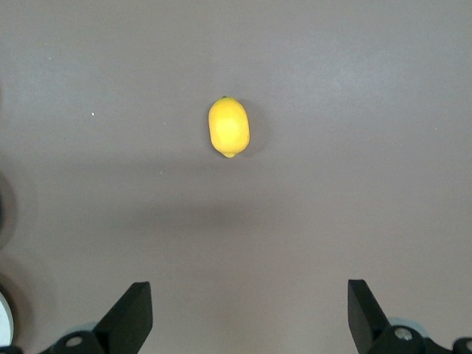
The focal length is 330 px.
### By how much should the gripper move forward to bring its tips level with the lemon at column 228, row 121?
331 mm

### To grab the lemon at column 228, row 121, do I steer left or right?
left

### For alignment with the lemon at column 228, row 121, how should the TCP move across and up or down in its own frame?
48 mm to the left and 86 mm up

